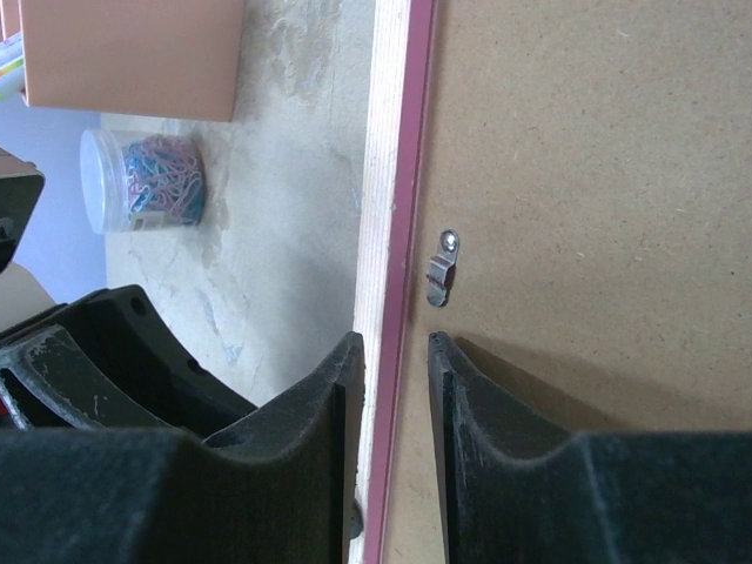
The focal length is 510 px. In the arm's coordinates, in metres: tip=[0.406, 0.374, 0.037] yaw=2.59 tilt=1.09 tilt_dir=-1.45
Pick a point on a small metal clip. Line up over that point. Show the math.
Small metal clip: at (442, 261)
Going straight down, the gripper lands at: (426, 336)
Error right in the picture ≈ 0.008 m
Error up in the picture ≈ 0.024 m
Picture right, in the arm's axes = (cos(yaw), sin(yaw)) = (cos(2.59), sin(2.59)) = (-0.852, 0.524)
Picture up, in the arm's axes = (-sin(yaw), cos(yaw)) = (-0.524, -0.852)
Move = error right × picture right + error up × picture up = 0.008 × (-0.852, 0.524) + 0.024 × (-0.524, -0.852) = (-0.019, -0.016) m
Goal = tip + move = (0.406, 0.374) + (-0.019, -0.016) = (0.387, 0.358) m
Length of the move = √((-0.019)² + (-0.016)²) = 0.025 m
Already lined up (within 0.02 m)? 0.025 ≥ 0.02, so no
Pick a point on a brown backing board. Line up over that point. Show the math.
Brown backing board: at (657, 182)
Going straight down, the gripper lands at: (426, 336)
Error right in the picture ≈ 0.067 m
Error up in the picture ≈ 0.042 m
Picture right, in the arm's axes = (cos(yaw), sin(yaw)) = (cos(2.59), sin(2.59)) = (-0.852, 0.524)
Picture up, in the arm's axes = (-sin(yaw), cos(yaw)) = (-0.524, -0.852)
Move = error right × picture right + error up × picture up = 0.067 × (-0.852, 0.524) + 0.042 × (-0.524, -0.852) = (-0.079, -0.001) m
Goal = tip + move = (0.406, 0.374) + (-0.079, -0.001) = (0.327, 0.373) m
Length of the move = √((-0.079)² + (-0.001)²) = 0.079 m
Already lined up (within 0.02 m)? 0.079 ≥ 0.02, so no
